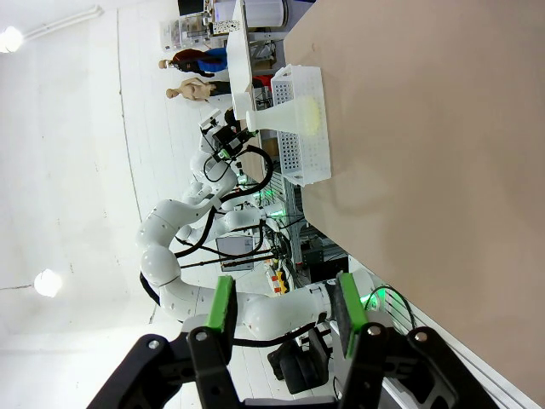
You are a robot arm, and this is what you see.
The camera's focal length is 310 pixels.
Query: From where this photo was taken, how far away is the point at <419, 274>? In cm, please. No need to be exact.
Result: 44 centimetres
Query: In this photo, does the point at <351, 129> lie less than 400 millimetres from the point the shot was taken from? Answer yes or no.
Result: No
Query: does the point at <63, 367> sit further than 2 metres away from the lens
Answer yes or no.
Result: Yes
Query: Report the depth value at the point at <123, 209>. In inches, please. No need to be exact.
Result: 170 inches
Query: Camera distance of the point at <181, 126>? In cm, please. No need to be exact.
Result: 429 centimetres
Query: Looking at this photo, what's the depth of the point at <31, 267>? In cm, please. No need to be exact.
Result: 406 centimetres
